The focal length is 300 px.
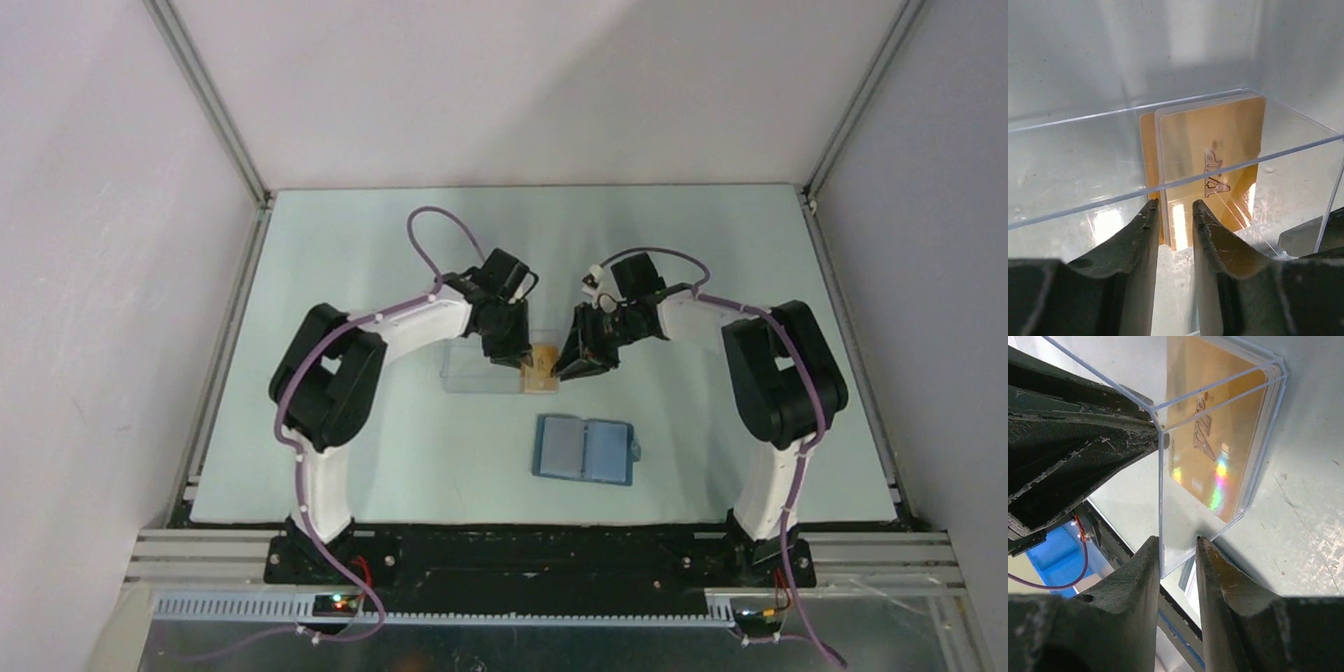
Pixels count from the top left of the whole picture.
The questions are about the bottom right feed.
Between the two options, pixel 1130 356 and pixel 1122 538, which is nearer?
pixel 1130 356

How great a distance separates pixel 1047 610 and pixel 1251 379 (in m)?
0.107

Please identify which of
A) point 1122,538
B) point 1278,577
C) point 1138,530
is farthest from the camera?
point 1122,538

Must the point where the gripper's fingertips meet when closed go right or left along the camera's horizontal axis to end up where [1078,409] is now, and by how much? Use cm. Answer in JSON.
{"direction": "left", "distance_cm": 4.1}

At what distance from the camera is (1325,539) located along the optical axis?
0.446ft

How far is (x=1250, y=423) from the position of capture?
0.125m

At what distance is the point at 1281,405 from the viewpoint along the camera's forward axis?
0.121 m

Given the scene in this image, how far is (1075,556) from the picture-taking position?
756 mm

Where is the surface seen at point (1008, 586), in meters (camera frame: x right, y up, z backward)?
(-0.525, -0.257, -0.940)

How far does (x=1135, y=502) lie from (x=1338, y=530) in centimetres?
20.9

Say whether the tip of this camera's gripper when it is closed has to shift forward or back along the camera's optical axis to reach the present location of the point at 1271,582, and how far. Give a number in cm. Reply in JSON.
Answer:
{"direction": "forward", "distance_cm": 3.5}

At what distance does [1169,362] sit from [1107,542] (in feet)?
1.209

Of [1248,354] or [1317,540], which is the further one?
[1317,540]

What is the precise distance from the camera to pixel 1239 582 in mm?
86

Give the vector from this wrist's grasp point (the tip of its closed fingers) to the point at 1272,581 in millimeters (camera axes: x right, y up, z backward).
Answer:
(58, -30, -34)

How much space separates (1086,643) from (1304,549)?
0.135m

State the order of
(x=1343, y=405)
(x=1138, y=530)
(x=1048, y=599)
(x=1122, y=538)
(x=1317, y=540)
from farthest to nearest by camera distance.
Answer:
1. (x=1122, y=538)
2. (x=1138, y=530)
3. (x=1317, y=540)
4. (x=1343, y=405)
5. (x=1048, y=599)

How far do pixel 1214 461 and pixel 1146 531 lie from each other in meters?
0.192

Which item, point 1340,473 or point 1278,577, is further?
point 1278,577

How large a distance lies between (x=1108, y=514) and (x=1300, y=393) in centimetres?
33.3

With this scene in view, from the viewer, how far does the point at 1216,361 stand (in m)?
0.125

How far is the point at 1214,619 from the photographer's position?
0.064 m

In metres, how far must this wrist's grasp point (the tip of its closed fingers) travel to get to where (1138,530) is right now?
0.200

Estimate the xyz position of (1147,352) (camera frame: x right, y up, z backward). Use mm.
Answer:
(-16, 87, -172)

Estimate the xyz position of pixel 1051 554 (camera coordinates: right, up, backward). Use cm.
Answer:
(-30.8, -12.6, -74.8)

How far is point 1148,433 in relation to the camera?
144 mm

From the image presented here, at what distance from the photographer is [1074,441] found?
0.131m
